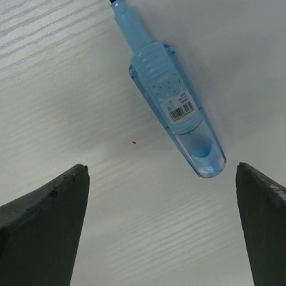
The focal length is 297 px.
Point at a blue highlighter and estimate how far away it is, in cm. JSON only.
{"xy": [175, 99], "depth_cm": 15.7}
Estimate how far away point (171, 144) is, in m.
0.180
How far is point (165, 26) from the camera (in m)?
0.157
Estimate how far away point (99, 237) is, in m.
0.195
